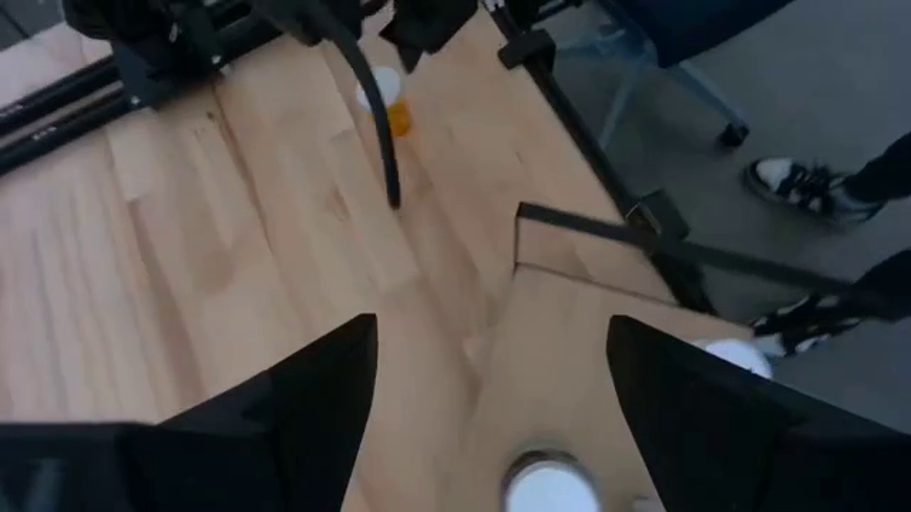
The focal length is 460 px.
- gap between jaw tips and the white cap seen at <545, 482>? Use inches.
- 7.3 in
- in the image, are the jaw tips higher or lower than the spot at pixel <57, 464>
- higher
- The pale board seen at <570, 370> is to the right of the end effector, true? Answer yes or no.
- yes
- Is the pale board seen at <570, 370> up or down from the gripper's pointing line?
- down
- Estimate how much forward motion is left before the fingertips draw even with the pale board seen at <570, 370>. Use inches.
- 9.0 in
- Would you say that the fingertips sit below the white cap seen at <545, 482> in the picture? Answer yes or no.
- no
